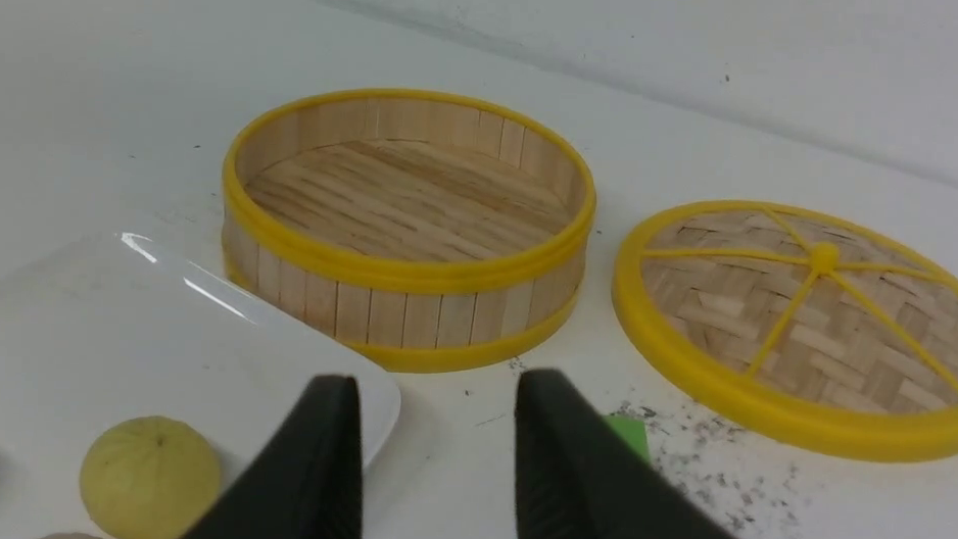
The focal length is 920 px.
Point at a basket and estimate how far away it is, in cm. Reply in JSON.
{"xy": [410, 196], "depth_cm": 59.4}
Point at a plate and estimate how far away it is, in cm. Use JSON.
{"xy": [110, 336], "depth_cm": 48.9}
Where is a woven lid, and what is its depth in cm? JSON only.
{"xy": [842, 334], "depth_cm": 49.5}
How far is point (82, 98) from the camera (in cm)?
75.0
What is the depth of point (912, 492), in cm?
44.2
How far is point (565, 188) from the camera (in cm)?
58.7
